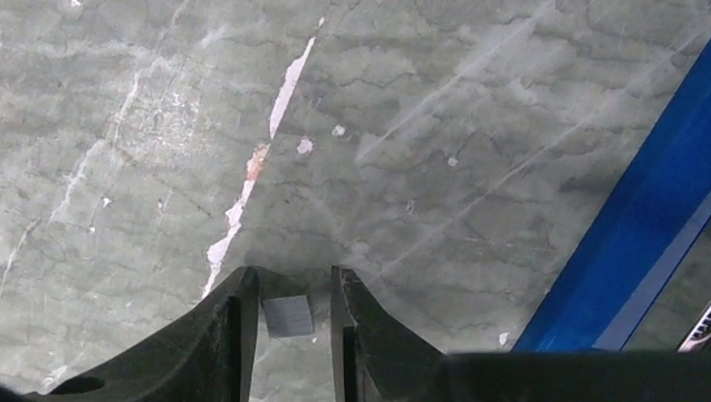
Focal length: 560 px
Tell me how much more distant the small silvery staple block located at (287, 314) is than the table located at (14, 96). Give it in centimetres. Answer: 3.2
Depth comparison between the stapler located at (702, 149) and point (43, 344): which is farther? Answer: point (43, 344)
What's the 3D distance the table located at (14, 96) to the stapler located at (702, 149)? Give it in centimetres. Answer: 15.8
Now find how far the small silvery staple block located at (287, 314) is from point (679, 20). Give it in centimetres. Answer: 11.8
